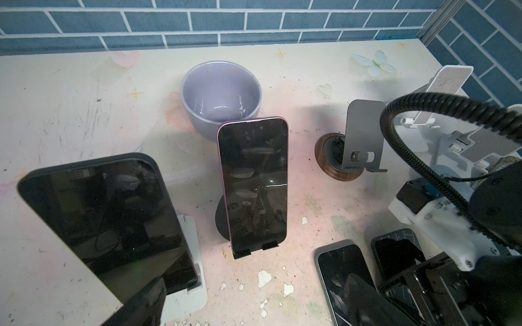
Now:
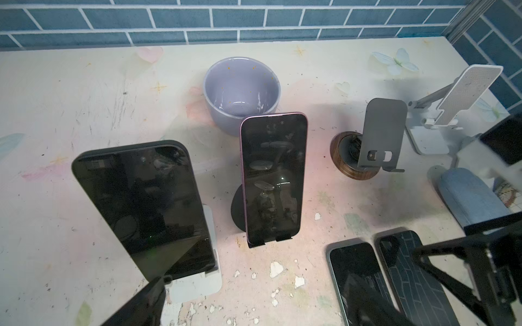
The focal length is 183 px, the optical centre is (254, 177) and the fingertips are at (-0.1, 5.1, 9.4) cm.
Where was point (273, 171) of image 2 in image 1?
[255, 178]
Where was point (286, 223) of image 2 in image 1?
[278, 225]
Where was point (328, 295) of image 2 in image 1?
[318, 301]
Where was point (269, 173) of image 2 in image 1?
[250, 180]
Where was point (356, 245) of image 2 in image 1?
[343, 248]
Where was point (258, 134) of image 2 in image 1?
[236, 141]
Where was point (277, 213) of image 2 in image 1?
[267, 216]
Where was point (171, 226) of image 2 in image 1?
[156, 237]
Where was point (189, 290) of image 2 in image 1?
[172, 308]
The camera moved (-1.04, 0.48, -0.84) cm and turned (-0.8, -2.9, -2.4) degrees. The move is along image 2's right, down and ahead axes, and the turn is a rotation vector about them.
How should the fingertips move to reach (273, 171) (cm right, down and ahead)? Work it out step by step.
Same point in image 1: (255, 178)
Lens distortion: small
With the camera's turn undone = (255, 178) rotated by (0.8, 2.9, 2.4) degrees = (264, 176)
Shift in x = 264 - 273 = -9 px, too small to triangulate
Estimated depth ~ 19.7 cm
Right of the camera = (x - centre x) * depth / focal length = (273 - 254) * 19.7 / 183 = 2.0 cm
Down from the camera = (y - centre y) * depth / focal length = (171 - 177) * 19.7 / 183 = -0.6 cm
Offset = (right, down, depth) - fingertips = (2.0, -0.6, 19.7) - (-0.1, 5.1, 9.4) = (2.1, -5.7, 10.3) cm
Between the fingers? no
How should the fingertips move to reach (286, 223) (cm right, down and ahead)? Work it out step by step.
Same point in image 1: (278, 225)
Lens distortion: small
With the camera's turn undone = (278, 225) rotated by (0.8, 2.9, 2.4) degrees = (285, 224)
Shift in x = 285 - 286 = -1 px, too small to triangulate
Estimated depth ~ 22.9 cm
Right of the camera ~ 4.1 cm
Down from the camera ~ 5.3 cm
Offset = (right, down, depth) - fingertips = (4.1, 5.3, 22.9) - (-0.1, 5.1, 9.4) = (4.2, 0.2, 13.5) cm
Between the fingers? no
